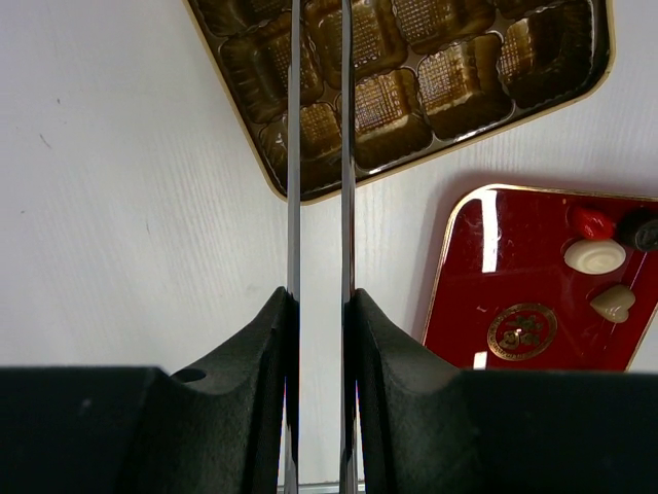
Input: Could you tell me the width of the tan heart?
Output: About 2.7 centimeters
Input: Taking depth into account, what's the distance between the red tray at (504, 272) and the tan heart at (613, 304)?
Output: About 8.5 centimeters
